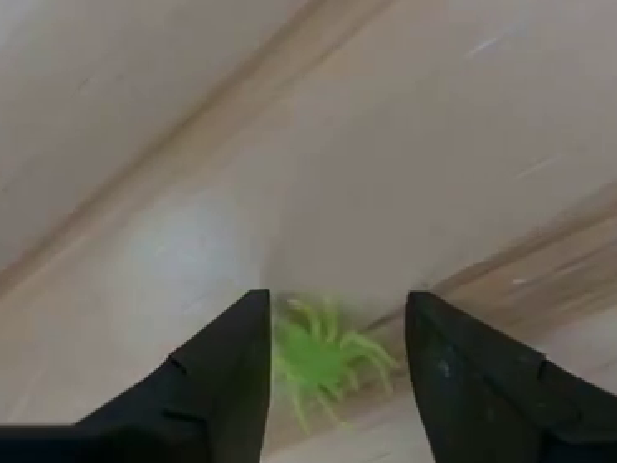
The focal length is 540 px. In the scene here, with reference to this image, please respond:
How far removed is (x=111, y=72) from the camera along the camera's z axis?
94 mm

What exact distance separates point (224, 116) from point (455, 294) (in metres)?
0.055

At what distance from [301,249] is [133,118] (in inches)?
1.57

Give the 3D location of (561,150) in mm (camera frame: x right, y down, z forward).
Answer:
(43, -14, 92)

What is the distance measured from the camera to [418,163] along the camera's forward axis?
0.096 m

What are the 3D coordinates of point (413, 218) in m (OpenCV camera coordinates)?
(0.019, -0.002, 0.100)

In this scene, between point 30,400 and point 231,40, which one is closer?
point 231,40

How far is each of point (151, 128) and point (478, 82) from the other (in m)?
0.058

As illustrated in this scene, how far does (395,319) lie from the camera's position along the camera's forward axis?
110 mm

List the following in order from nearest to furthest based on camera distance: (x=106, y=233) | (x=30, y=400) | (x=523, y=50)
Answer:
(x=523, y=50) < (x=106, y=233) < (x=30, y=400)

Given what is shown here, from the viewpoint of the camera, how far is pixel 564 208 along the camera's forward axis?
0.316 ft

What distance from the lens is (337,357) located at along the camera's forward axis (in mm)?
115

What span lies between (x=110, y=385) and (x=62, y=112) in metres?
0.064

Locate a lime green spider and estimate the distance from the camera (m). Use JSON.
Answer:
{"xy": [320, 364], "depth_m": 0.116}

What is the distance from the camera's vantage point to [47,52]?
0.094 m

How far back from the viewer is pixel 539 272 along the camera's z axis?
102 mm

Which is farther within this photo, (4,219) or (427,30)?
(4,219)

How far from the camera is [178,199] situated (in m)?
0.103
